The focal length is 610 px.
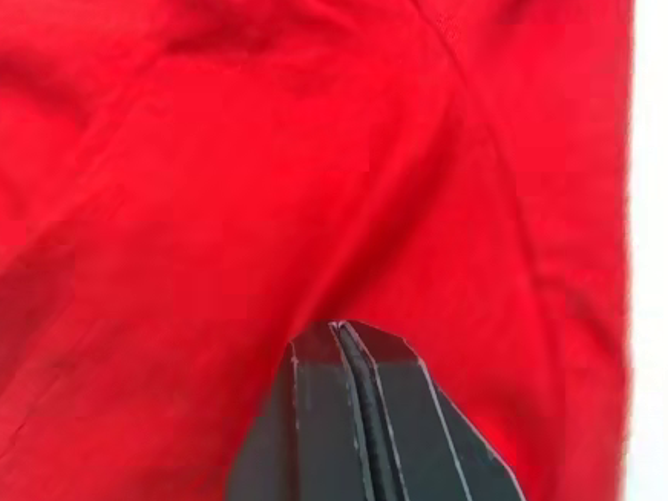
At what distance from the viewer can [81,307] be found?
9.3 cm

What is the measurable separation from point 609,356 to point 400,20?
85mm

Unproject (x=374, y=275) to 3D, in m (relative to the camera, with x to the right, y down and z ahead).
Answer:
(0.007, 0.004, 0.105)

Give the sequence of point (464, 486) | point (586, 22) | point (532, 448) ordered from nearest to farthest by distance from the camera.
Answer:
point (464, 486) → point (532, 448) → point (586, 22)

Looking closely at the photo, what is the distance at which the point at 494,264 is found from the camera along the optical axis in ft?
0.36

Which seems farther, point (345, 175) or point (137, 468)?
point (345, 175)

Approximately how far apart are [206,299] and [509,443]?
5.2 cm

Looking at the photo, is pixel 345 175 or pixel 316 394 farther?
pixel 345 175

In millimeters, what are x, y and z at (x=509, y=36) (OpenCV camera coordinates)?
(41, -50, 149)

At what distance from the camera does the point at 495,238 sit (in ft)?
0.37

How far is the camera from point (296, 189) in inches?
4.32

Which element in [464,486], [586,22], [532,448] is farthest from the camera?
[586,22]

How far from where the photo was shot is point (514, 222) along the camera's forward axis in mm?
117

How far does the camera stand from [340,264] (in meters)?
0.10

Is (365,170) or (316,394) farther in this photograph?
(365,170)

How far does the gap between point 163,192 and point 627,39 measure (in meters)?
0.12

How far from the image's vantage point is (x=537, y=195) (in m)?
0.12

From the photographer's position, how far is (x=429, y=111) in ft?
0.41

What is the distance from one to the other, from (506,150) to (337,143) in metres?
0.04

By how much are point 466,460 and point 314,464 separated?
0.02 metres

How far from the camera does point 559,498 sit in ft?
0.28

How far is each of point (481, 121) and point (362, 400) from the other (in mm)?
81

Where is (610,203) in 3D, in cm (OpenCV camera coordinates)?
(5.5, -0.9, 12.6)
